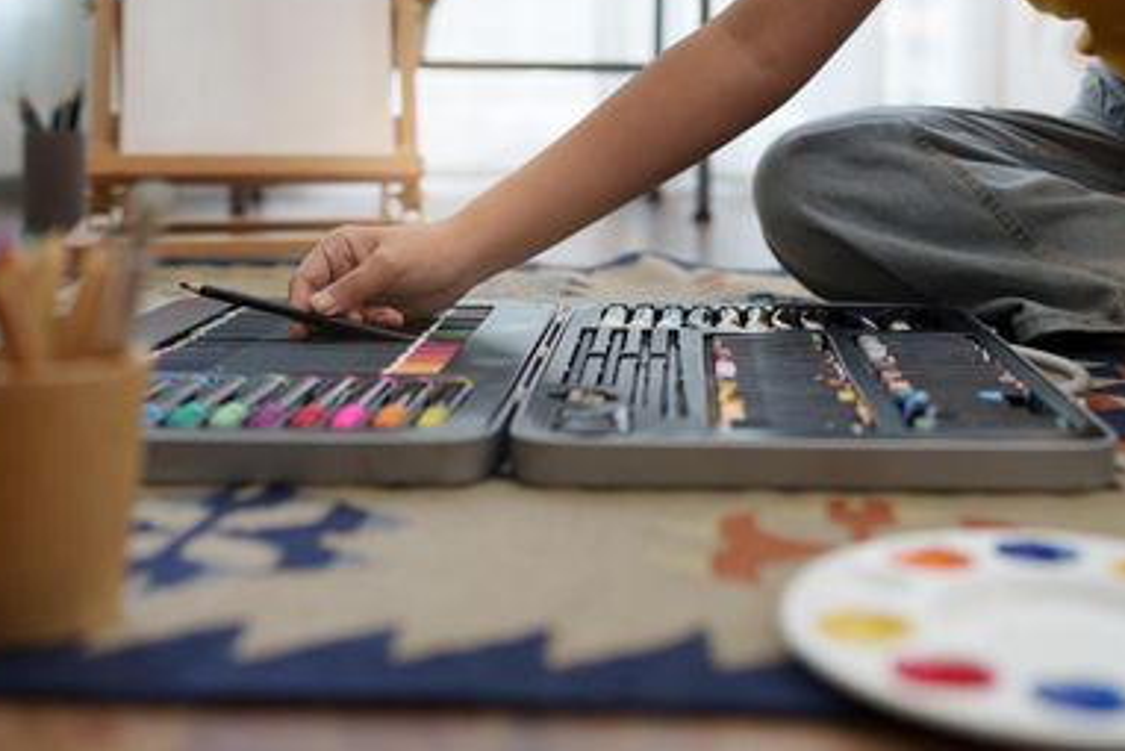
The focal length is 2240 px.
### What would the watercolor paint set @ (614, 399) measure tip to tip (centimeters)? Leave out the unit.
47.5

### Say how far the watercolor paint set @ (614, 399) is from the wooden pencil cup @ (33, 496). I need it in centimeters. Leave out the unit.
34.9

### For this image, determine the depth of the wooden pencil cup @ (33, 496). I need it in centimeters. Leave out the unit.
84.2

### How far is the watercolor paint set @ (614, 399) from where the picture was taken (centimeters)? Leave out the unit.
111.2

